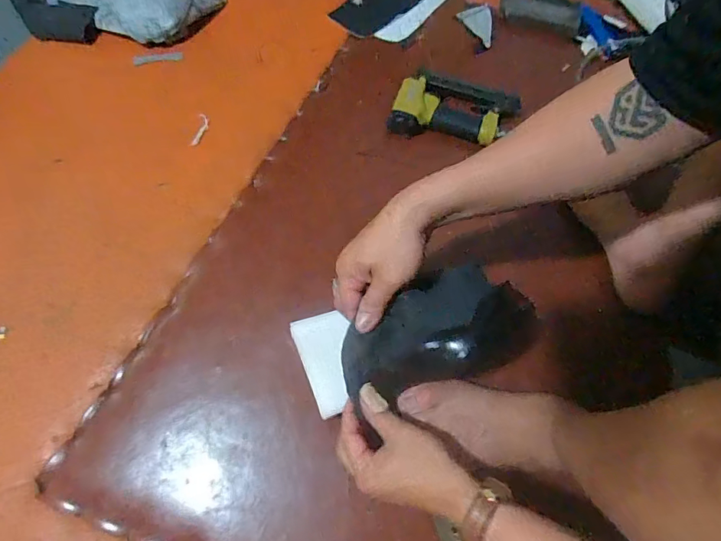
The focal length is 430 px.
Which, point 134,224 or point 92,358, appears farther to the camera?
point 134,224

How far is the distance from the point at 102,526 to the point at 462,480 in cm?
40.3

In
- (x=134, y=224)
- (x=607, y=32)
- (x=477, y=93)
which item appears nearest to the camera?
(x=134, y=224)

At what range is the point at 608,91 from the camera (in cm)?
35.2

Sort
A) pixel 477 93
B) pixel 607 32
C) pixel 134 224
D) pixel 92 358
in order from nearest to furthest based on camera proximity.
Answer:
pixel 92 358 → pixel 134 224 → pixel 477 93 → pixel 607 32

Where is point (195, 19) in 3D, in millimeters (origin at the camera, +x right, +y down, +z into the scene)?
(-283, -431, 741)

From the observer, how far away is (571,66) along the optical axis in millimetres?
794

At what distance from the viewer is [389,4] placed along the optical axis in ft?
2.711

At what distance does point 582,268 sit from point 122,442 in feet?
2.104

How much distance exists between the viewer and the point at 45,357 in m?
0.547

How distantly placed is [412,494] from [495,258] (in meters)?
0.349

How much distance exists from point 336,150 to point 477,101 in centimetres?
25.0

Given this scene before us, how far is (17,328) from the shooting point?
0.555m

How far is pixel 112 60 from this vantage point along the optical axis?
0.731 meters

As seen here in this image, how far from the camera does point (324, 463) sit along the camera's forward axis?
0.512 m

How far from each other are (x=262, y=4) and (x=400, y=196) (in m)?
0.676

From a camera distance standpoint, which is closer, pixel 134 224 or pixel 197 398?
pixel 197 398

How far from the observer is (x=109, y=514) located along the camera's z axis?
19.00 inches

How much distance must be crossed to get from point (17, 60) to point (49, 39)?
6.5cm

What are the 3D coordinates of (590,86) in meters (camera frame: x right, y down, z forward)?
(0.194, -0.154, 0.363)

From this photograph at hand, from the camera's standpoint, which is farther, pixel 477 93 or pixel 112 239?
pixel 477 93

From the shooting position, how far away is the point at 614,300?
621 mm

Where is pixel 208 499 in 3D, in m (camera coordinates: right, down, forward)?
(-0.172, 0.259, 0.488)
